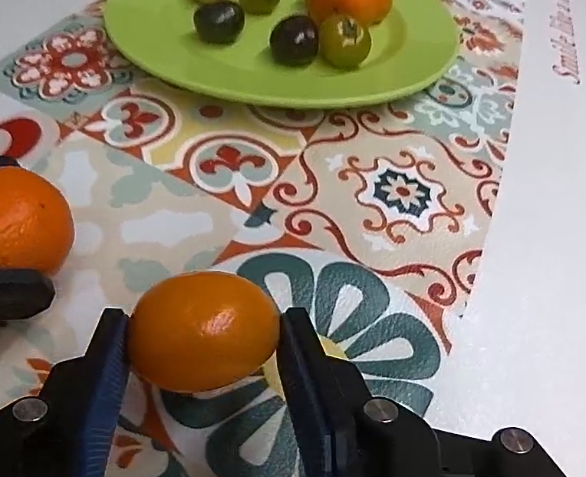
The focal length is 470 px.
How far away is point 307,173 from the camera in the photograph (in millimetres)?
201

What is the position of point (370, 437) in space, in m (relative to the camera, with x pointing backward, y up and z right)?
(-0.077, -0.035, 0.015)

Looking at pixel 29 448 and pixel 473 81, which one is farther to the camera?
pixel 473 81

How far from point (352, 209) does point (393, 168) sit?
0.034 m

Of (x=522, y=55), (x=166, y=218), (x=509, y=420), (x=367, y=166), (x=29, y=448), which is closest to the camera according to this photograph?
(x=29, y=448)

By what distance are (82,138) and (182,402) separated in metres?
0.133

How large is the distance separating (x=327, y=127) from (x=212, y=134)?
0.055 meters

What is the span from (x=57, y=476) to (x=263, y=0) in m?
0.271

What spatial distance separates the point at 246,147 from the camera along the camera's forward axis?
207 mm

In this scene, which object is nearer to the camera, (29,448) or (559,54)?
(29,448)

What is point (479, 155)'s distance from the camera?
0.222m

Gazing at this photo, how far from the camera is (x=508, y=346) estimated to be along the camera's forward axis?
0.162m

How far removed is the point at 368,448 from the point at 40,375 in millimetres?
112

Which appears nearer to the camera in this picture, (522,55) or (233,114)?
(233,114)

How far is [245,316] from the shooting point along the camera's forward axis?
10.3 cm

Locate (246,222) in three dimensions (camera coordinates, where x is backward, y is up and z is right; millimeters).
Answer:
(-183, 6, -18)

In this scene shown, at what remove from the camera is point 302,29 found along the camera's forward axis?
0.227m

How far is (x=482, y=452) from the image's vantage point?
7.6cm

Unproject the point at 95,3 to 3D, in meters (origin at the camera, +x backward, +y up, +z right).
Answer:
(-0.285, 0.167, -0.136)

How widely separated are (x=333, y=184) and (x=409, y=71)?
0.079 metres

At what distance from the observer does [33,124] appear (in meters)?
0.204

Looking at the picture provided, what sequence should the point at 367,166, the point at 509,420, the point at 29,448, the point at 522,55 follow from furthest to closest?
the point at 522,55, the point at 367,166, the point at 509,420, the point at 29,448

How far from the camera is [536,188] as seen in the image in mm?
213
